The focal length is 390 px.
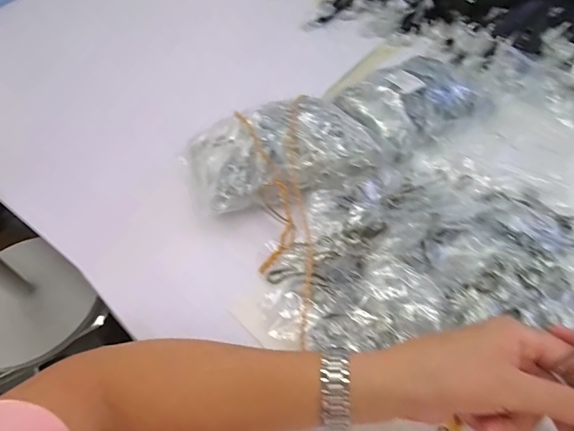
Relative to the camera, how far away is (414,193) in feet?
1.656

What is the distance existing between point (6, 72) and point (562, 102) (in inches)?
62.96

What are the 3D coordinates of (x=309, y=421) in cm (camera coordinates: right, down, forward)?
(1.8, 16.8, 31.9)

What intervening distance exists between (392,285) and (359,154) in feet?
0.583

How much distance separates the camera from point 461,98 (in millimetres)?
584

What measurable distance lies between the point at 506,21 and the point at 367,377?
0.690 meters

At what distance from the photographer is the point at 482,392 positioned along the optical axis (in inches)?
10.32

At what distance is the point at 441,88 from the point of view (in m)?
0.583

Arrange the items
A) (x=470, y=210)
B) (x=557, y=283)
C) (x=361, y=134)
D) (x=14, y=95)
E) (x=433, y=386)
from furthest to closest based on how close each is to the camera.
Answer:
(x=14, y=95) → (x=361, y=134) → (x=470, y=210) → (x=557, y=283) → (x=433, y=386)

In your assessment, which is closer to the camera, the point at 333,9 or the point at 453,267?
the point at 453,267

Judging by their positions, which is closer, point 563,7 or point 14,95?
point 563,7

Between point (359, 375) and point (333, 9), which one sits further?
point (333, 9)

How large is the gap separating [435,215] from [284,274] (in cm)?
19.1

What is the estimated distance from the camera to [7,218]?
4.139 feet

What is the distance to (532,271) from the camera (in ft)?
1.343

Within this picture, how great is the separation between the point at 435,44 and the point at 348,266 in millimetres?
548

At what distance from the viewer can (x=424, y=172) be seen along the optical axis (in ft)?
1.796

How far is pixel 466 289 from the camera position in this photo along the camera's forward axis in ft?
1.364

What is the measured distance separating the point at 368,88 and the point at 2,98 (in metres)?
1.433

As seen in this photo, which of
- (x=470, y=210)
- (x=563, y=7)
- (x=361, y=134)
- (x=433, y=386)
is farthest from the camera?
(x=563, y=7)

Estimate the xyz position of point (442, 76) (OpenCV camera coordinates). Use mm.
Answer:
(236, -212, 595)

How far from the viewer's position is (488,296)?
0.405 meters

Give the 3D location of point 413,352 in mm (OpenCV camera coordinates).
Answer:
(93, 101, 288)
